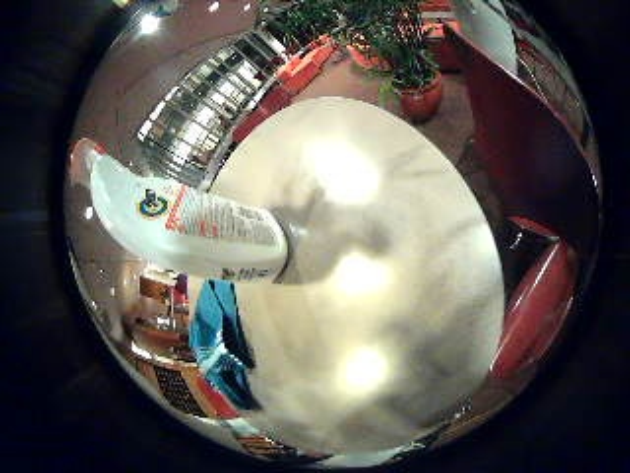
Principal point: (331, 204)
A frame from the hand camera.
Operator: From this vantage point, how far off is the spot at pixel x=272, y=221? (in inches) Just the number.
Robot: 6.4
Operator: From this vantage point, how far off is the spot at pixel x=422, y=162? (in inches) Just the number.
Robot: 4.3
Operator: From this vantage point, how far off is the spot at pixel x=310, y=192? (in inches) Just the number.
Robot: 6.7
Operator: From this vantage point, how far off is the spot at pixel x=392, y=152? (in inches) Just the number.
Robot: 5.1
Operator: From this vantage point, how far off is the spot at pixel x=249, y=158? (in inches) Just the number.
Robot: 14.1
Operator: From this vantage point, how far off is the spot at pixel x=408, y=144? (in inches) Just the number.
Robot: 4.8
